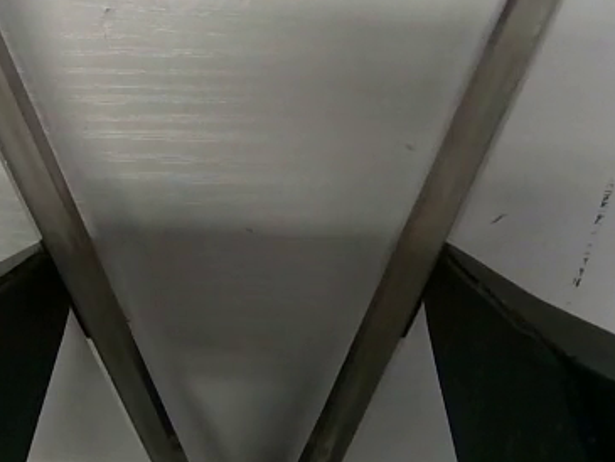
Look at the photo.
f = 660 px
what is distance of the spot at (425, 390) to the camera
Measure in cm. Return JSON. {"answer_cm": 16.7}
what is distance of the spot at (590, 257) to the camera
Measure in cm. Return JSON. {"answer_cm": 15.6}
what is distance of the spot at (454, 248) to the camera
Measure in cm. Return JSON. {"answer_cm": 14.1}
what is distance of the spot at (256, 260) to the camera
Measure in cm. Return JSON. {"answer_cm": 15.2}
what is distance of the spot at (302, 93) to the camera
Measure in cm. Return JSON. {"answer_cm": 13.9}
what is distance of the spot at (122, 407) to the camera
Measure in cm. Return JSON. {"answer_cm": 16.4}
